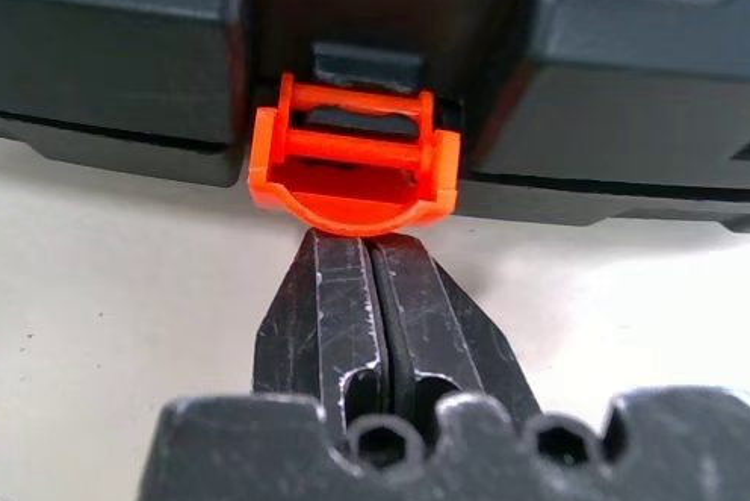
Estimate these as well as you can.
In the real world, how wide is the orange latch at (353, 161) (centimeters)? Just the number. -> 2.6
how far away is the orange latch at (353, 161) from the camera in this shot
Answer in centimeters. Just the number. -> 7.9
